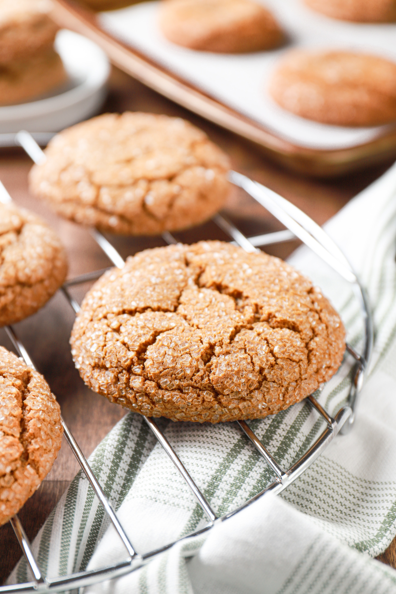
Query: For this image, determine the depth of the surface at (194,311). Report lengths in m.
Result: 0.221m
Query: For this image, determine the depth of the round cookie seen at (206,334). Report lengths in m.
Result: 0.214m
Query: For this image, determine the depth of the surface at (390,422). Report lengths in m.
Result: 0.228m
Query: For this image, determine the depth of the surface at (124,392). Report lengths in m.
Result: 0.209m
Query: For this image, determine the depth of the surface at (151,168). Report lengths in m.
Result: 0.278m
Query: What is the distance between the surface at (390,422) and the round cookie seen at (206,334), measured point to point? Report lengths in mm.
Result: 61mm
